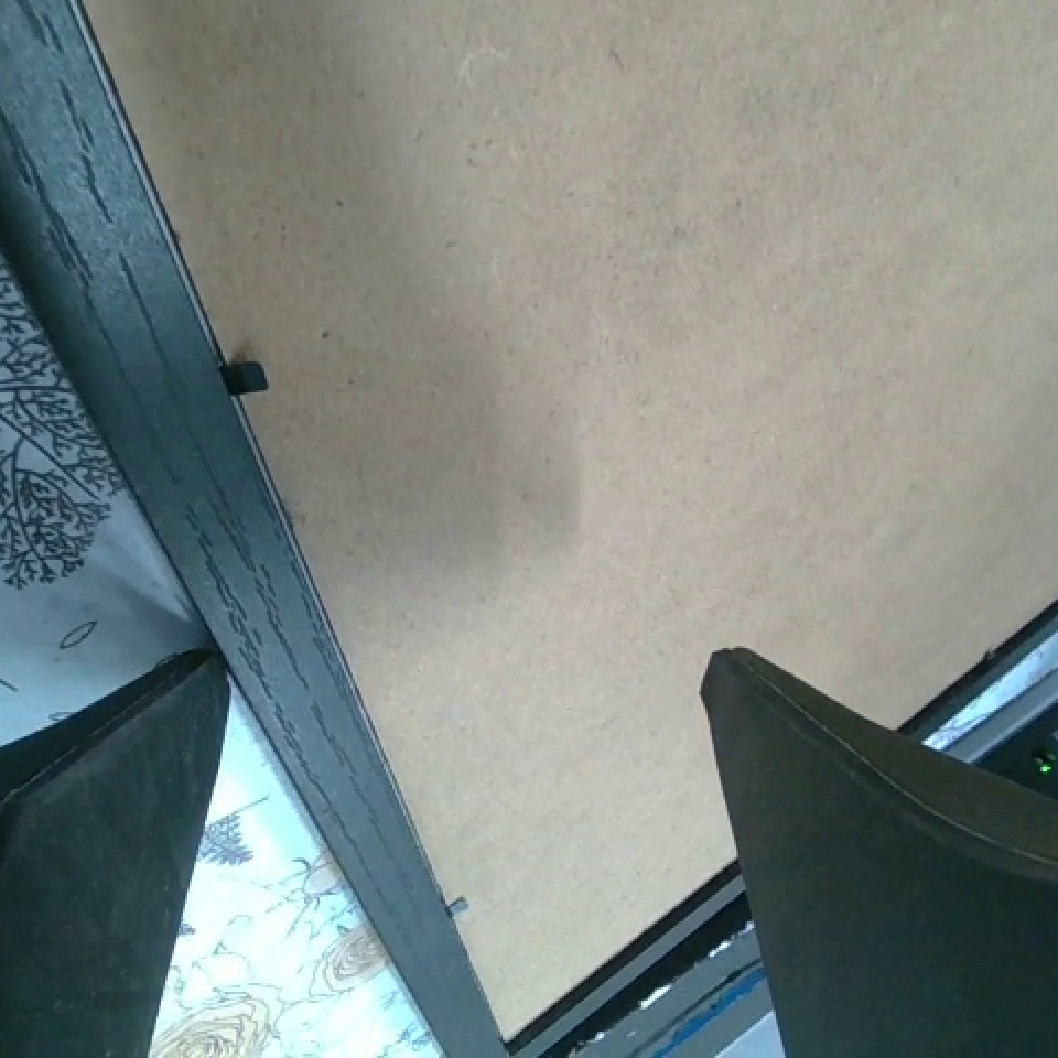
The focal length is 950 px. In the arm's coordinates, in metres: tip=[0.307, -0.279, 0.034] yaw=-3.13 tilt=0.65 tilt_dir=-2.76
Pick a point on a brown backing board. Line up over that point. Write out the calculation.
Brown backing board: at (768, 309)
Spot straight below the gripper: (410, 598)
Offset right in the picture ≈ 0.074 m
Offset up in the picture ≈ 0.035 m
Picture right, in the arm's axes = (cos(yaw), sin(yaw)) = (cos(-3.13), sin(-3.13)) = (-1.000, -0.012)
Picture up, in the arm's axes = (-sin(yaw), cos(yaw)) = (0.012, -1.000)
Move = offset right × picture right + offset up × picture up = 0.074 × (-1.000, -0.012) + 0.035 × (0.012, -1.000) = (-0.074, -0.036) m
Target = tip + move = (0.307, -0.279) + (-0.074, -0.036) = (0.233, -0.315) m
Length of the move = √((-0.074)² + (-0.036)²) = 0.082 m
Lined up before the move (within 0.02 m)? 0.082 ≥ 0.02, so no
